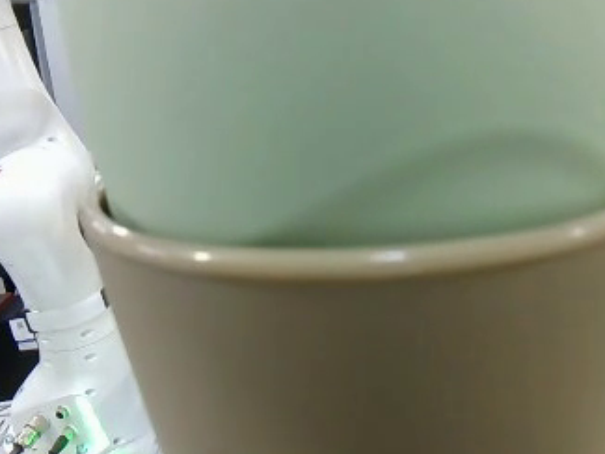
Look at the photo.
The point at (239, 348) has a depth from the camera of 2.6 inches.
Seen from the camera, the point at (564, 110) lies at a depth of 2.3 inches.
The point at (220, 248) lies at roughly 2.6 inches from the camera.
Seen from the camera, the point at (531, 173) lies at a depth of 2.4 inches.
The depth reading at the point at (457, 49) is 2.2 inches.
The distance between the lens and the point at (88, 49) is 2.6 inches.
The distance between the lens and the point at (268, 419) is 2.7 inches.
